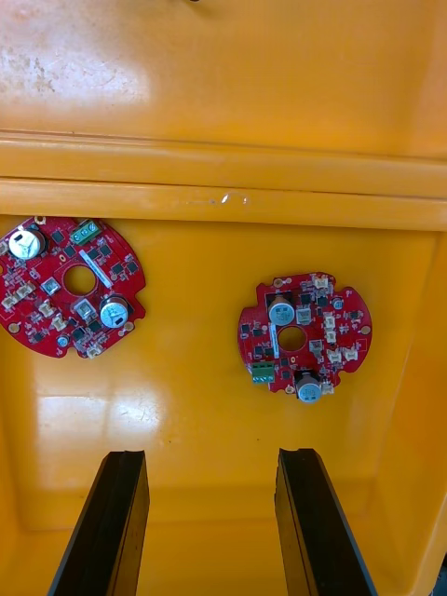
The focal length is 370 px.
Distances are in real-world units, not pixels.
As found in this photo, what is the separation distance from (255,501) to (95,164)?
29.7cm

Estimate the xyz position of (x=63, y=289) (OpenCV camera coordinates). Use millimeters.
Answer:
(-92, 0, 223)

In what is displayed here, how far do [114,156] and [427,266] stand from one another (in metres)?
0.22

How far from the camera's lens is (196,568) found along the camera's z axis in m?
0.29

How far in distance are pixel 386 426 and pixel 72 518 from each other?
0.27m

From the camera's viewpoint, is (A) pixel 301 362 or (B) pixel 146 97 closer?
(B) pixel 146 97

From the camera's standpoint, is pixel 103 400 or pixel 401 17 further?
pixel 103 400

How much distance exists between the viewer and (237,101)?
0.680 feet

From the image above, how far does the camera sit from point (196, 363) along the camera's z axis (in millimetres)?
261

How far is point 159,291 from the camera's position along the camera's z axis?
240mm

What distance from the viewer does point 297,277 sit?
237 millimetres

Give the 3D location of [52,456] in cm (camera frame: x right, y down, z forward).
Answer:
(-12.4, 12.9, 27.9)

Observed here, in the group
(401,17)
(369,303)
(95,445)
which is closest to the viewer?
(401,17)

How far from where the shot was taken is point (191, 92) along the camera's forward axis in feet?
0.67

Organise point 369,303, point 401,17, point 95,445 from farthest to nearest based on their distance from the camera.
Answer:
1. point 95,445
2. point 369,303
3. point 401,17

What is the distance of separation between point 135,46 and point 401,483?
13.80 inches

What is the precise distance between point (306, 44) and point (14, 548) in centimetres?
41.7

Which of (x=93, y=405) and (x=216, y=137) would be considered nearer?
(x=216, y=137)

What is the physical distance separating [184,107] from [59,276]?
4.85 inches

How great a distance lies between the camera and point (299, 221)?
0.550 ft

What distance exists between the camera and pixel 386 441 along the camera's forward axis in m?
0.30

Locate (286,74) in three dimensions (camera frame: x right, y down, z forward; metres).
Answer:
(0.040, -0.121, 0.205)

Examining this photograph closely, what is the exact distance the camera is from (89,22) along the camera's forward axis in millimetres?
188
